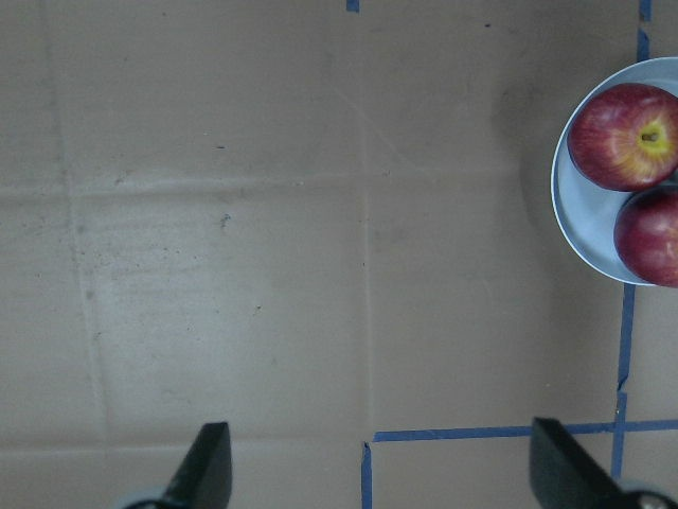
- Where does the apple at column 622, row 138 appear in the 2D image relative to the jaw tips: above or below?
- above
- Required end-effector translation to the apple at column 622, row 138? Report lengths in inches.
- right 7 in, up 5 in, forward 8 in
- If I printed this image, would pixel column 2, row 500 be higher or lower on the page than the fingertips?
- lower
